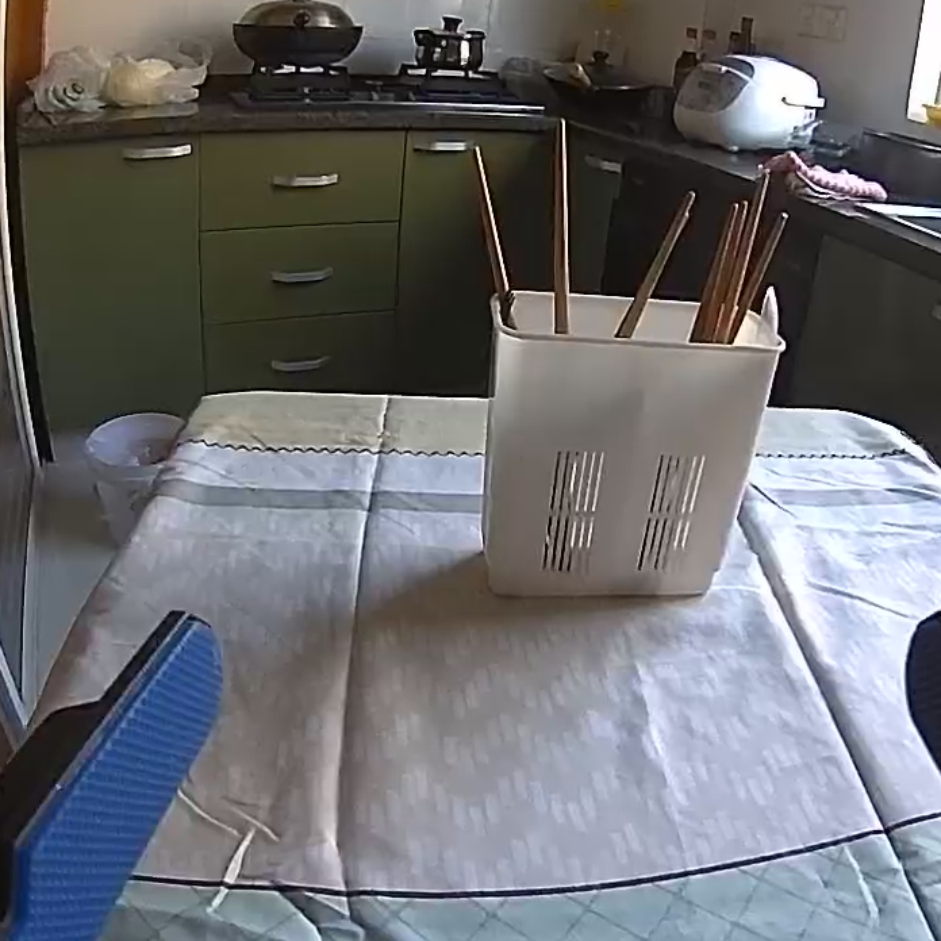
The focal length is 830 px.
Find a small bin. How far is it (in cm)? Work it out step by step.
Pixel: (618, 448)
Edges: (487, 444), (755, 444)
Size in pixels = 755 − 487 = 268 px
True size ≈ 13.7 cm
Depth = focal length × true size / size in pixels = 830 × 13.7 / 268 = 42.4 cm
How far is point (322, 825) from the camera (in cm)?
29.5
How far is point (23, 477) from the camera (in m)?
1.418
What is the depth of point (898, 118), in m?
1.731
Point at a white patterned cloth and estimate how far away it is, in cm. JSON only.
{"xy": [618, 936], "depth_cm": 26.5}
